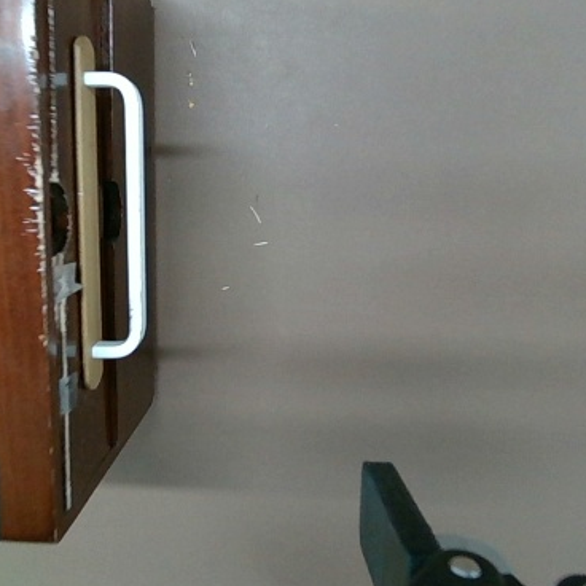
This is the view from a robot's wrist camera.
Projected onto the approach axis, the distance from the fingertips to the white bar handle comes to 19.6 cm.
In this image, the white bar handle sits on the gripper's left.
